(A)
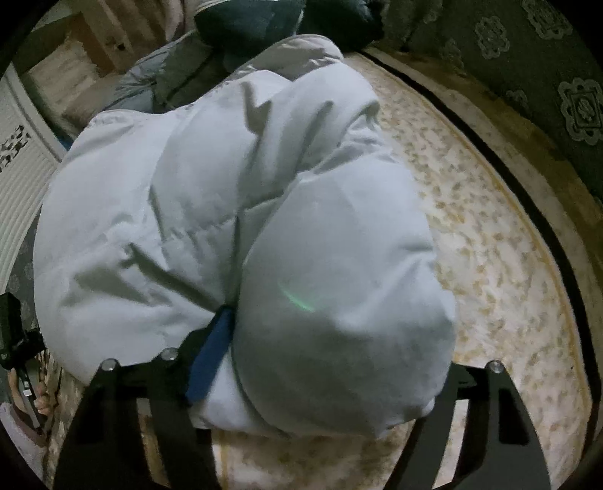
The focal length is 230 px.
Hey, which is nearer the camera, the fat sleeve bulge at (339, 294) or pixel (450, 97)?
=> fat sleeve bulge at (339, 294)
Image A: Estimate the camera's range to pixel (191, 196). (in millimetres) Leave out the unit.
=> 112
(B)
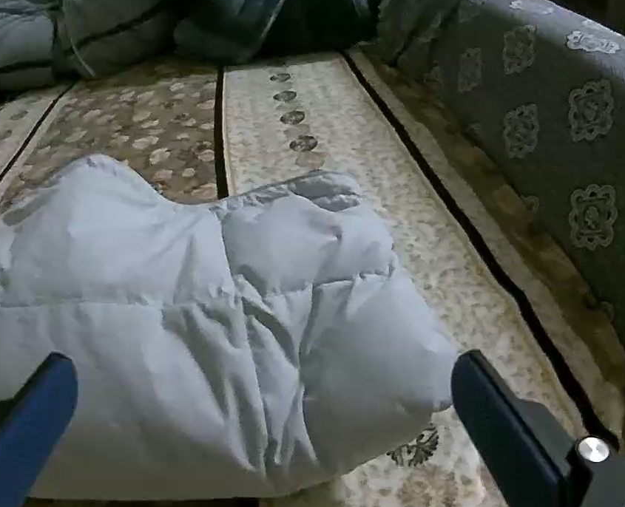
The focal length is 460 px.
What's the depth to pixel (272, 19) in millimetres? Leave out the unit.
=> 982
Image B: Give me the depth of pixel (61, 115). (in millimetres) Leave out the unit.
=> 893
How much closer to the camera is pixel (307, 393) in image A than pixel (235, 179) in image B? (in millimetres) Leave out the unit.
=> 596
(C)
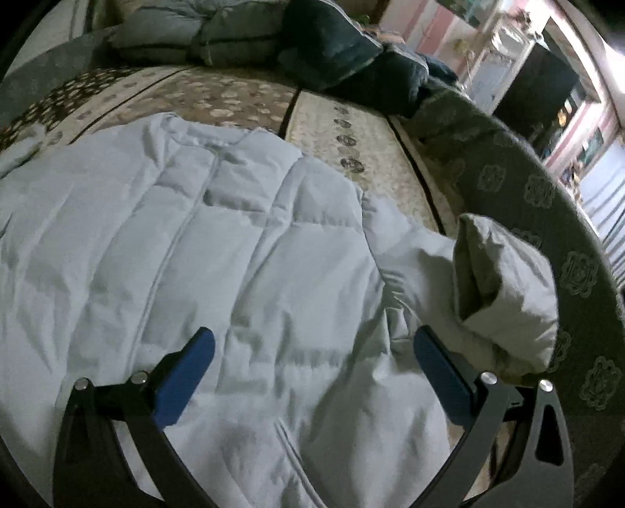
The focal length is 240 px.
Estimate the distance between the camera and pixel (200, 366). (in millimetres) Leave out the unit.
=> 88
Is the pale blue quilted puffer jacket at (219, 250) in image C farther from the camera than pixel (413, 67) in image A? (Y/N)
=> N
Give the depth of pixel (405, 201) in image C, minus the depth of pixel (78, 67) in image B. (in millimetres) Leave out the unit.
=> -636
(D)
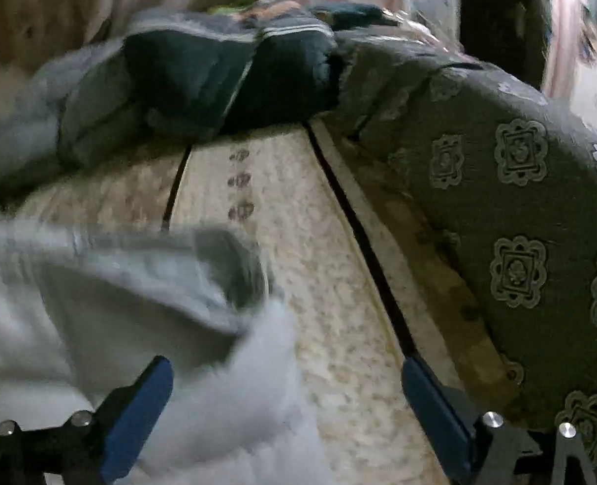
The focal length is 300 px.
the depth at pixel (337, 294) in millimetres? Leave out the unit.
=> 360
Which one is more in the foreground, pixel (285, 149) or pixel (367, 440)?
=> pixel (367, 440)
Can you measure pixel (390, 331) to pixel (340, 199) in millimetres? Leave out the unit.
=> 241
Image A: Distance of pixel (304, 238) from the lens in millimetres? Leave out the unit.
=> 76
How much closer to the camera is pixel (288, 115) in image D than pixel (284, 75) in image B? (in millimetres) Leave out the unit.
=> 233
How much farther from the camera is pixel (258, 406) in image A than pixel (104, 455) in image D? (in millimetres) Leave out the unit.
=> 31
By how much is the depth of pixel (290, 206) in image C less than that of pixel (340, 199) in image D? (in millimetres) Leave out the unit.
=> 226
